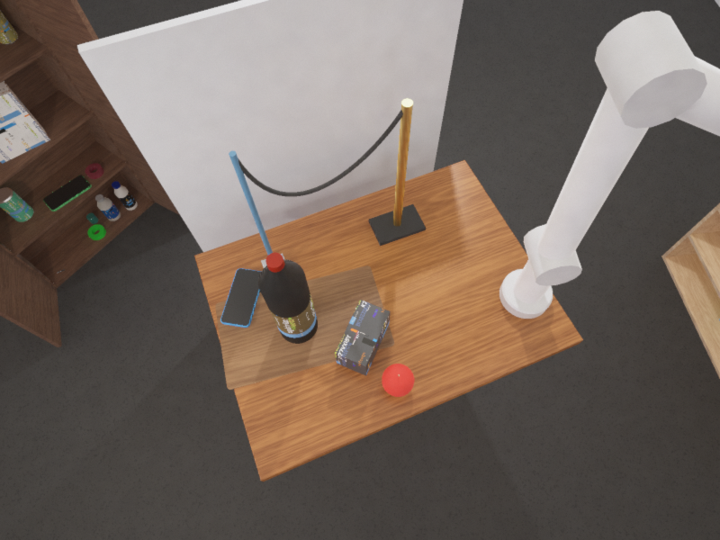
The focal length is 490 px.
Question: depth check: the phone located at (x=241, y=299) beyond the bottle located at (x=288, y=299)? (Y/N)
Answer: Y

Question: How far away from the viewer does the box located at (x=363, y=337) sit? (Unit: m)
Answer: 1.02 metres

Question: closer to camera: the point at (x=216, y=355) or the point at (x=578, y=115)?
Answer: the point at (x=216, y=355)

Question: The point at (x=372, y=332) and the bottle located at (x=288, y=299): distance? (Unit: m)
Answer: 0.22 metres

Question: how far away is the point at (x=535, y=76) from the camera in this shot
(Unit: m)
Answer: 2.39 metres

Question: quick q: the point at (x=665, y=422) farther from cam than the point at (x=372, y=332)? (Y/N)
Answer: Y

